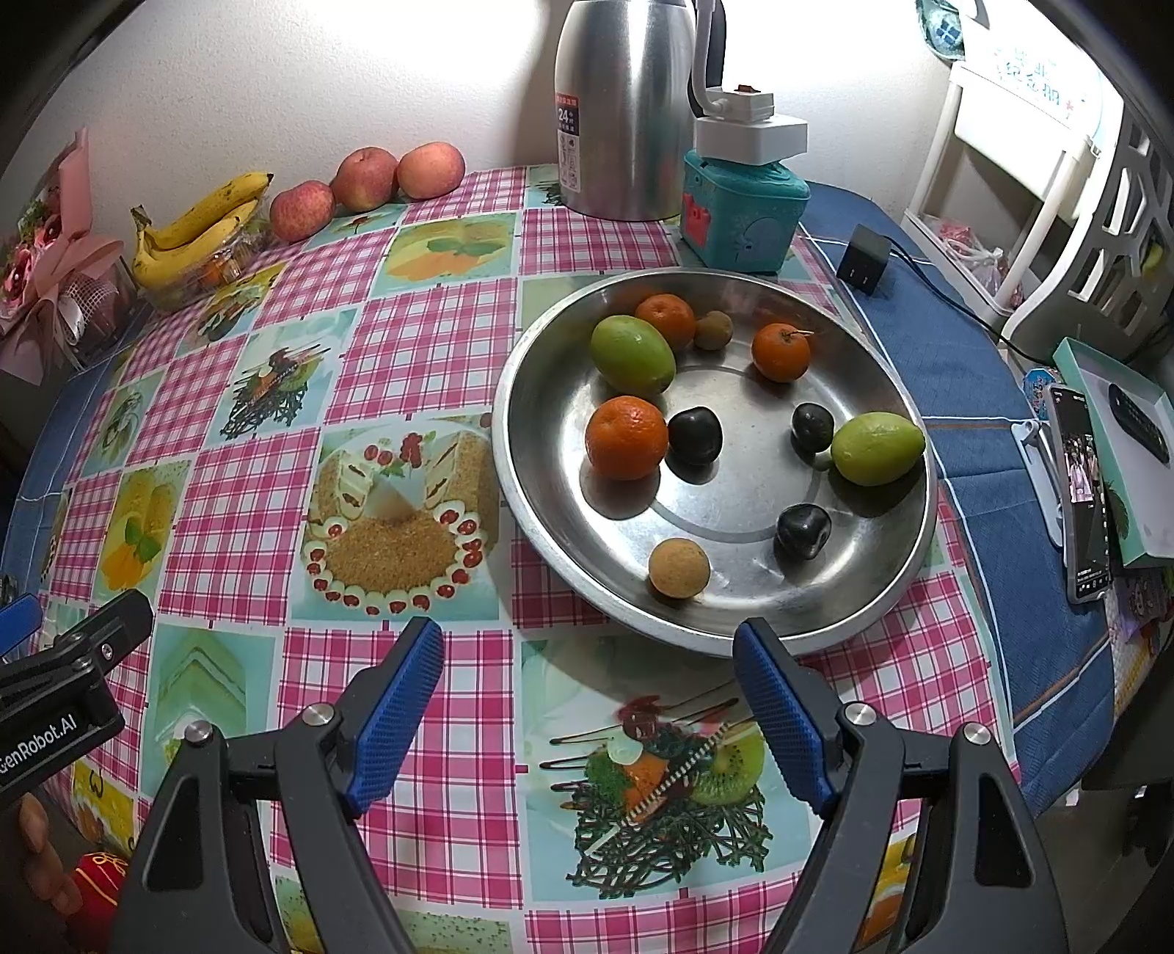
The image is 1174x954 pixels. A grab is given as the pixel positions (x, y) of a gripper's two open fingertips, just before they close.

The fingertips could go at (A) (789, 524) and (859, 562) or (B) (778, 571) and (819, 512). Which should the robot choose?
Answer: B

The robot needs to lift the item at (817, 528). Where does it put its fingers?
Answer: [[762, 501], [827, 572]]

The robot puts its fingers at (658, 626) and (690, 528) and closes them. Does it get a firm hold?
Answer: No

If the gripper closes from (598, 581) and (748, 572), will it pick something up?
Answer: No

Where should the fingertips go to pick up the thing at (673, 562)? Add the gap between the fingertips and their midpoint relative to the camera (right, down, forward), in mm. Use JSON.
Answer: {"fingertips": [[628, 548], [722, 602]], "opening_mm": 49, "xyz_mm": [40, 31, 196]}

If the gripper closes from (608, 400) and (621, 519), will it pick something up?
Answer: Yes

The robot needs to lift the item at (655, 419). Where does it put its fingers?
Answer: [[564, 448], [685, 462]]

